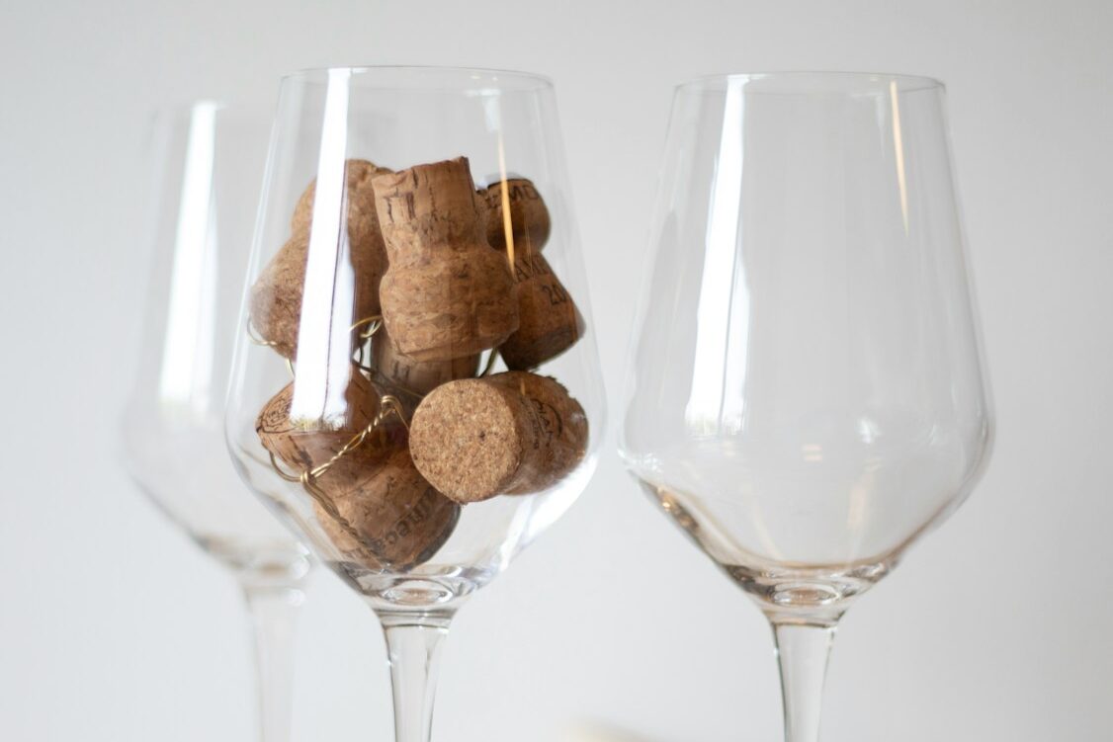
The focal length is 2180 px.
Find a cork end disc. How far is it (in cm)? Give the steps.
Location: (468, 440)
Edges: (462, 380), (471, 502)
Span in pixels = √((471 - 462)² + (502 - 380)²) = 122 px
Physical span ≈ 2.8 cm
Depth = focal length · physical span / span in pixels = 2180 · 2.8 / 122 = 50.0 cm
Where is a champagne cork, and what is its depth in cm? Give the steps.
Location: (441, 266)
Edges: (416, 166), (463, 355)
Span in pixels = √((463 - 416)² + (355 - 166)²) = 195 px
Physical span ≈ 4.6 cm
Depth = focal length · physical span / span in pixels = 2180 · 4.6 / 195 = 51.4 cm
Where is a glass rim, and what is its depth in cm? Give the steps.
Location: (429, 69)
Edges: (282, 76), (551, 80)
Span in pixels = √((551 - 282)² + (80 - 76)²) = 269 px
Physical span ≈ 6.6 cm
Depth = focal length · physical span / span in pixels = 2180 · 6.6 / 269 = 53.5 cm
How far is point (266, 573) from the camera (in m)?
0.701
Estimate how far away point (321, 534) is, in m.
0.529
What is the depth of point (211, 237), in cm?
68.2
